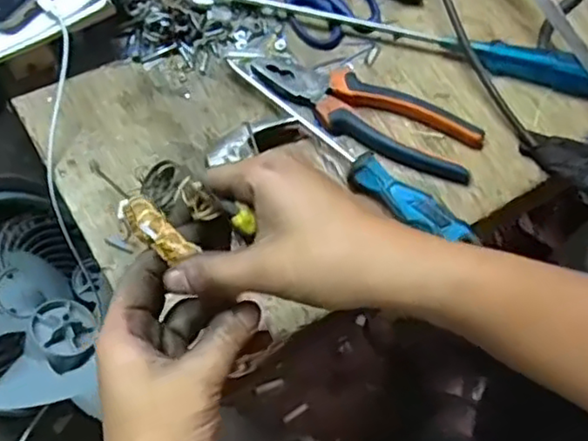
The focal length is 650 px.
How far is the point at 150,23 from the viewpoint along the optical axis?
1.736 ft

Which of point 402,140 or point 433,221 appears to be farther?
point 402,140

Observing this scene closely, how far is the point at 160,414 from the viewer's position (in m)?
0.29

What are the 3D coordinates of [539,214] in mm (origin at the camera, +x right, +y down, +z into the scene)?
(284, -7, 768)

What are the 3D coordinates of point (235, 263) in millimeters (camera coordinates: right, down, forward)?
(-27, 20, 302)

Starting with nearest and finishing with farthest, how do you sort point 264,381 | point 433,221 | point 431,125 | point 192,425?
point 192,425, point 433,221, point 431,125, point 264,381

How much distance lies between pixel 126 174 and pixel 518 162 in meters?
0.31

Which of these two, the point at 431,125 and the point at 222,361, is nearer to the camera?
the point at 222,361

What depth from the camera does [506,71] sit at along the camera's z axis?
552 millimetres

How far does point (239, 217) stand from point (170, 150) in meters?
0.22

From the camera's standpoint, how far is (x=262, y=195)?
30.9 cm

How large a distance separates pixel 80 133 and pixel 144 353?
10.73 inches

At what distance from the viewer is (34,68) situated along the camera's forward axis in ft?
1.76

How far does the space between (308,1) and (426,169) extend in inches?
7.11

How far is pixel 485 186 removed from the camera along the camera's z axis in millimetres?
517

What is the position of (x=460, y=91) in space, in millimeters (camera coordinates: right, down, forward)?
(137, -107, 545)

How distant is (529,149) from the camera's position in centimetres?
52.1

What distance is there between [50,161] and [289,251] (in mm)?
290

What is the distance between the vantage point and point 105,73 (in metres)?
0.54

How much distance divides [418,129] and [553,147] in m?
0.10

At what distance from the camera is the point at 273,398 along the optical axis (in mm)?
778

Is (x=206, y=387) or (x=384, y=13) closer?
(x=206, y=387)

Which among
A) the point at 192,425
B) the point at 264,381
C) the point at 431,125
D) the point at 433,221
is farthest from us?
the point at 264,381
